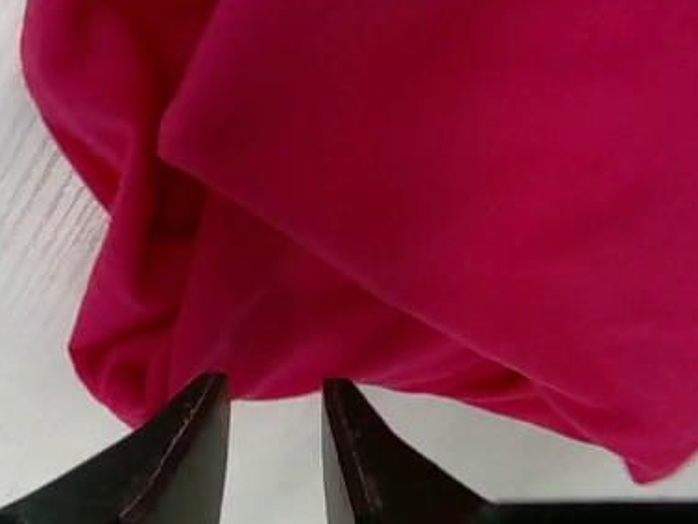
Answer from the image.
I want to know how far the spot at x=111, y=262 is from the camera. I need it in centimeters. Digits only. 15.5
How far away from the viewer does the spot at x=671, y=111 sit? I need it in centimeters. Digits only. 15.9
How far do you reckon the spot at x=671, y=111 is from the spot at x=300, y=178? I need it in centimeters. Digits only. 8.0
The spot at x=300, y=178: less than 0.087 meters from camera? No
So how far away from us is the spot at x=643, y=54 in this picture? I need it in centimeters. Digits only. 15.6
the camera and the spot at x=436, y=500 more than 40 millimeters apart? Yes
